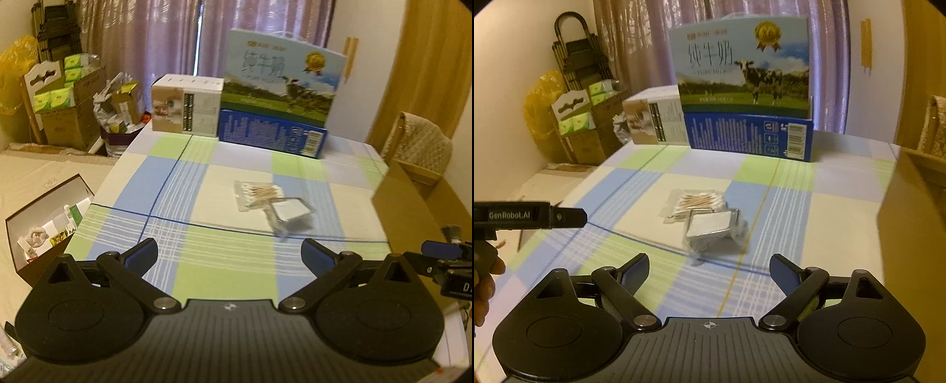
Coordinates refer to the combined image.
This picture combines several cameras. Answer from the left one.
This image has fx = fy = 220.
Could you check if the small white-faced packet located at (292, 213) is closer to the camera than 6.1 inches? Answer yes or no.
no

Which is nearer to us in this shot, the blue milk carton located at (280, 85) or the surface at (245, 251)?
the surface at (245, 251)

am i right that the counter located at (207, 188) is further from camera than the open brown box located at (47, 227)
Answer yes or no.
no

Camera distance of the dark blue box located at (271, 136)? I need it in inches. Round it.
22 inches

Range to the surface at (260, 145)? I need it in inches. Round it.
22 inches

